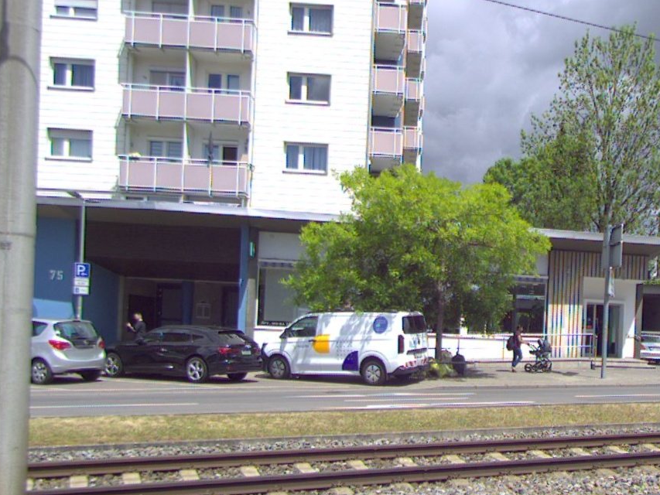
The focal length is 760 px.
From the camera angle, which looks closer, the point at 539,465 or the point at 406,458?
the point at 539,465

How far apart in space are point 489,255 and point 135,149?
15.9m

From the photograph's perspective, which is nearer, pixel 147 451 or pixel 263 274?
pixel 147 451

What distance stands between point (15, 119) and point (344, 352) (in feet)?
51.2

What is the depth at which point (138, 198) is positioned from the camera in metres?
27.5

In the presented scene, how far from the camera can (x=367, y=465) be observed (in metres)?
7.88

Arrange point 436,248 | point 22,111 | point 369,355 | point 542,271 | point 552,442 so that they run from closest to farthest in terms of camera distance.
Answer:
point 22,111, point 552,442, point 369,355, point 436,248, point 542,271

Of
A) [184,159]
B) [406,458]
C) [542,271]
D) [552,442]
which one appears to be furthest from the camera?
[184,159]

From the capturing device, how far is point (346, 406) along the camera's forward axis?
12960mm

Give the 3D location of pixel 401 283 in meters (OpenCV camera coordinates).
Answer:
(2.17, 1.04, 22.86)

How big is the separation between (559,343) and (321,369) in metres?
11.9

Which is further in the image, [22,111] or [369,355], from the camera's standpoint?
[369,355]

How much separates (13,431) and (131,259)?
25.0m

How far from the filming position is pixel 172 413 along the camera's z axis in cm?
1156

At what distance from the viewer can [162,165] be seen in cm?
3208

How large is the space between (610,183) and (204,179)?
26.8 meters

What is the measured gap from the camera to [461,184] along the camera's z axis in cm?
2099

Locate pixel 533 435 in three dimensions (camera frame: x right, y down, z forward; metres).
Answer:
(2.83, 2.52, 10.19)

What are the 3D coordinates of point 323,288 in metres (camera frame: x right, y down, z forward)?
(-0.14, 1.18, 23.21)

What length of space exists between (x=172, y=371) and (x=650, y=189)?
30.3 m

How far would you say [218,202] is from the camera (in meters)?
27.6

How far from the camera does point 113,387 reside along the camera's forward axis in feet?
60.3

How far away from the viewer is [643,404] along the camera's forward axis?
1380 cm
